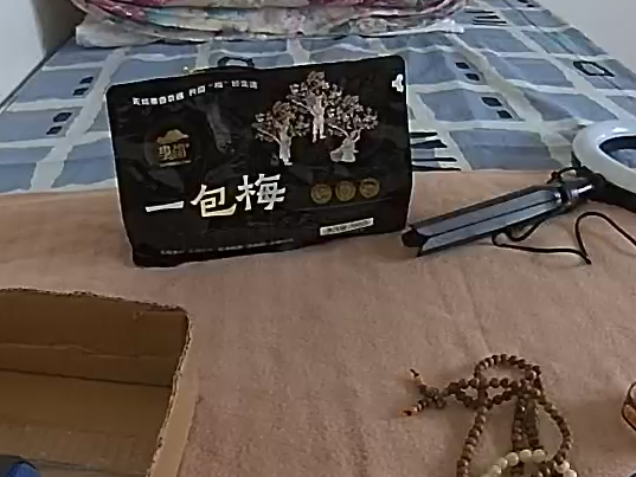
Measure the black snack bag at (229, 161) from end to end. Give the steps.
Physical size ~ 23.7 cm
Edges: (114, 177), (410, 137)
Apparent size = sqrt((410 - 114)**2 + (177 - 137)**2) = 299 px
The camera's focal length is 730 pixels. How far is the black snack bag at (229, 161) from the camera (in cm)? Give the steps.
Distance from the camera = focal length * physical size / apparent size = 730 * 23.7 / 299 = 57.9 cm
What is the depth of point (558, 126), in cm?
88.9
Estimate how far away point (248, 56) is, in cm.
113.3
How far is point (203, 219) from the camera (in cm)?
57.1
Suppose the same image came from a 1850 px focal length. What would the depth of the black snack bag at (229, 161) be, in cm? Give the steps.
Distance from the camera = focal length * physical size / apparent size = 1850 * 23.7 / 299 = 146.6 cm
